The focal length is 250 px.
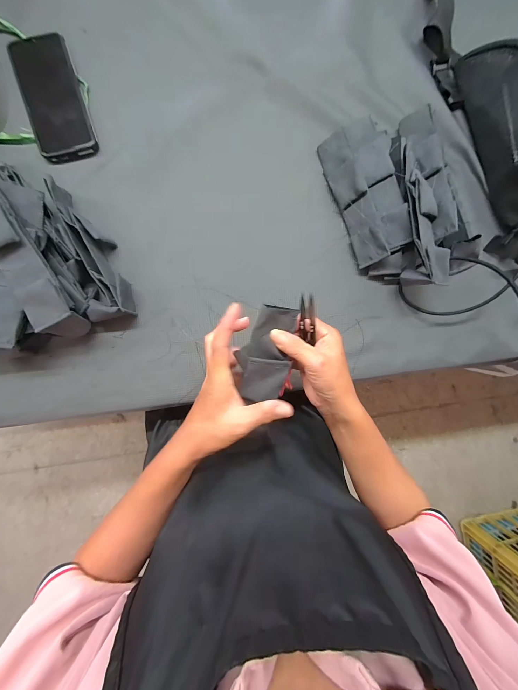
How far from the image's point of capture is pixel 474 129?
42.7 centimetres

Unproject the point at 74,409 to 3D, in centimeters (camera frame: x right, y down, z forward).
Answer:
(-28.0, 9.9, 38.6)

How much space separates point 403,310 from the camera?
0.408 meters

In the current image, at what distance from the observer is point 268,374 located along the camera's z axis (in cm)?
26.0

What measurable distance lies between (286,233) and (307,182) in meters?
0.087

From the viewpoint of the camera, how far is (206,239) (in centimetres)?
39.0

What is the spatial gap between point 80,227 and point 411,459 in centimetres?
158.1

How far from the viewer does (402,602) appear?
6.53 inches

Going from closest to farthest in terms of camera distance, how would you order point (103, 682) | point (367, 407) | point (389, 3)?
point (103, 682), point (389, 3), point (367, 407)

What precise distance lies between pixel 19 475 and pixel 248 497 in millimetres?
1664

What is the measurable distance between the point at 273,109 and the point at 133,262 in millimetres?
326

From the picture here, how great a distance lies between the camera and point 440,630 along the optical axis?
16.4 centimetres

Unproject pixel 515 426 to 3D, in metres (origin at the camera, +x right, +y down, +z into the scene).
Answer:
(1.307, 0.416, 1.279)

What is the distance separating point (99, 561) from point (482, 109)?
2.605 ft

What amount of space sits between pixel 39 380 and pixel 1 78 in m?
0.433

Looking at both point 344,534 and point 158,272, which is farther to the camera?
point 158,272

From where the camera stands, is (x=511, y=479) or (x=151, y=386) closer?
(x=151, y=386)

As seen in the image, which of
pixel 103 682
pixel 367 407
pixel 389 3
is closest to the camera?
pixel 103 682

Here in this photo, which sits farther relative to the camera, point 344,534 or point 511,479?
point 511,479

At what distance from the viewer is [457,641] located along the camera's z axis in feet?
0.557

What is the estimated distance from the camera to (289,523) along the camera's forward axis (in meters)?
0.207

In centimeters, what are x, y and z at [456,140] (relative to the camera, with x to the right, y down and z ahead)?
(32.4, -33.4, 41.8)

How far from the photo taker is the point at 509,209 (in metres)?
0.411
